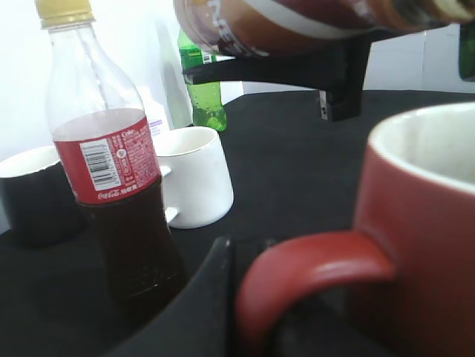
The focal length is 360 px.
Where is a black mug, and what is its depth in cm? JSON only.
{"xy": [30, 193], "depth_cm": 36.4}
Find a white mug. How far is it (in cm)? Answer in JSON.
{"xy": [194, 174], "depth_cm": 35.0}
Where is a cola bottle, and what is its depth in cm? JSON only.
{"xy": [112, 163], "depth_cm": 21.7}
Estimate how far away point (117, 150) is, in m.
0.217
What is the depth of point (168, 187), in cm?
35.3
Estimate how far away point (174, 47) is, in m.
0.641
